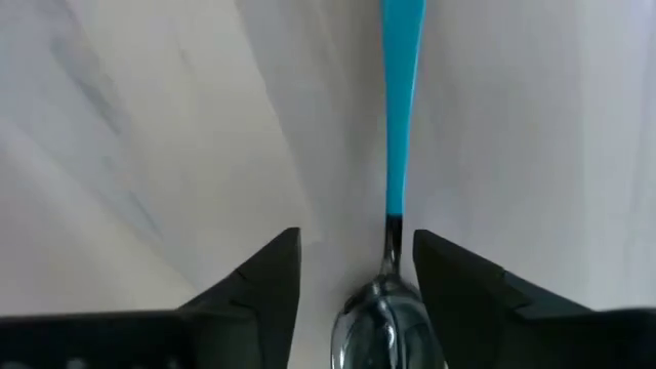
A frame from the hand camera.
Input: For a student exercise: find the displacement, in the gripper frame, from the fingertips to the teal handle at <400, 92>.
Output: 0.8 cm to the right, 4.7 cm up and 0.1 cm back
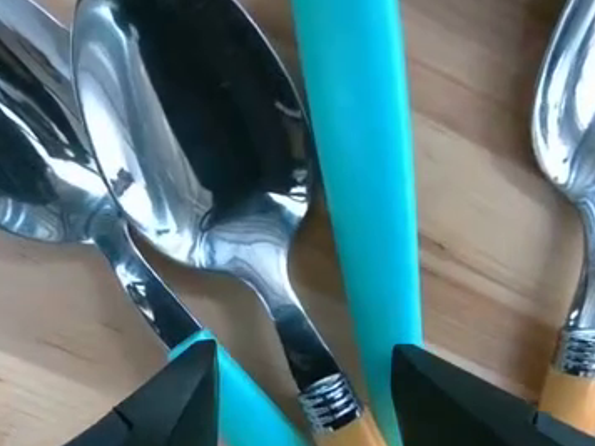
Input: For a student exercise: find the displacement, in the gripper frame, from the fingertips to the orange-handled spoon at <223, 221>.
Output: 1.9 cm to the left, 2.7 cm up and 0.9 cm forward
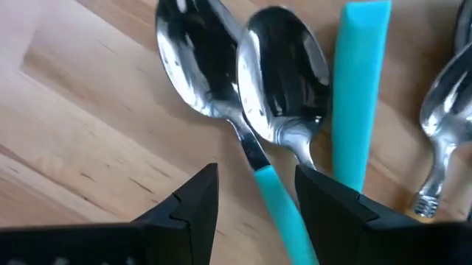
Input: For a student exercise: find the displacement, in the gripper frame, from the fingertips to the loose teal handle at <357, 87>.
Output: 3.6 cm to the right, 3.9 cm up and 0.0 cm back
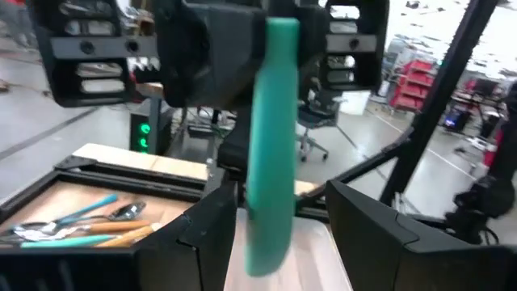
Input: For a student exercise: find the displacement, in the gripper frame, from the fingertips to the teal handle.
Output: 0.7 cm to the left, 2.6 cm up and 1.4 cm back
